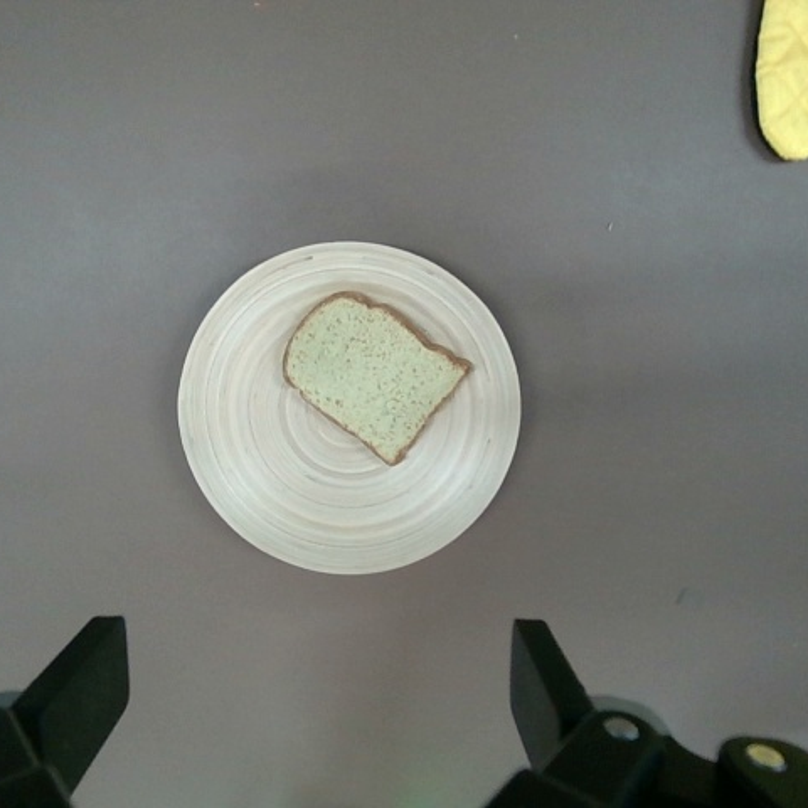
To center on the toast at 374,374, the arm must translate right.
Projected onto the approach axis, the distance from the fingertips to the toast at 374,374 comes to 41.7 cm.
